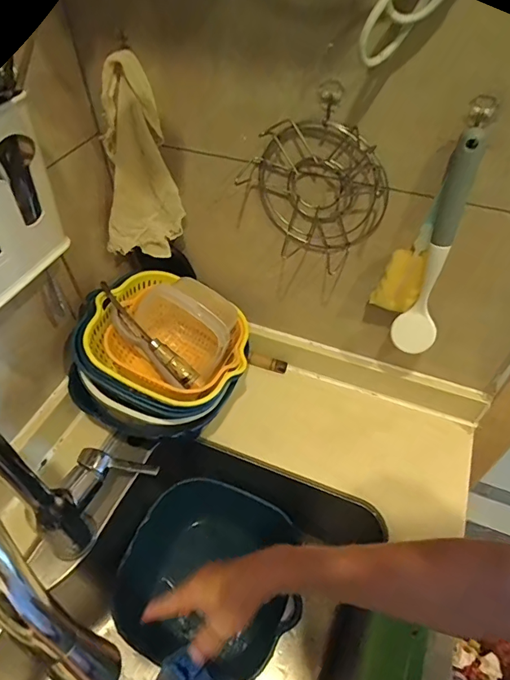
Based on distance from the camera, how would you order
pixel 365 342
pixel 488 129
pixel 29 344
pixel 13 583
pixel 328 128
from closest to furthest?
pixel 13 583, pixel 488 129, pixel 328 128, pixel 29 344, pixel 365 342

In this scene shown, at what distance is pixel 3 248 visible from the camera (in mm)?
396

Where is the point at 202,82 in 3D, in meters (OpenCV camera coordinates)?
(-0.057, -0.280, 0.472)

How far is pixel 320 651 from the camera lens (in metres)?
0.67

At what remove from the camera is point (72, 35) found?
0.48 m

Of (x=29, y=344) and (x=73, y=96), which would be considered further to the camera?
(x=29, y=344)

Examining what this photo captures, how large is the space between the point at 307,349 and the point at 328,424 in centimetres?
12.2

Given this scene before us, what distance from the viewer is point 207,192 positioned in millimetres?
578

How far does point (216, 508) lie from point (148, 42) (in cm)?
65.4

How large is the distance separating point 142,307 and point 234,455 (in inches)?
10.38

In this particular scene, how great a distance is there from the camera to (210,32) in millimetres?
434

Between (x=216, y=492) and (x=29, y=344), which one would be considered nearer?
(x=29, y=344)

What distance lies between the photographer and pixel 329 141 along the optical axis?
0.46 m

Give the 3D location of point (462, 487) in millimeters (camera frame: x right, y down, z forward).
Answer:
(294, 209, 615)

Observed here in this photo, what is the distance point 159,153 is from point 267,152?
0.438 feet

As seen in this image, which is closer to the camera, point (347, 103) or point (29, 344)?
point (347, 103)

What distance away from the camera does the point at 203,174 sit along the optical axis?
55.5 cm

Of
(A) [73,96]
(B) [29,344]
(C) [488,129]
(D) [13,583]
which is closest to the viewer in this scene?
(D) [13,583]

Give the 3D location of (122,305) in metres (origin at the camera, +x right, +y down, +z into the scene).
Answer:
(-0.186, -0.048, 0.607)

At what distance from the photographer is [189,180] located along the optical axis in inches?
22.71

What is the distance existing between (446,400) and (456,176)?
34.8 cm

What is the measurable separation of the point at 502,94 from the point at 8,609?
0.50m

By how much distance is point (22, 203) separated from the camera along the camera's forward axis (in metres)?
0.41
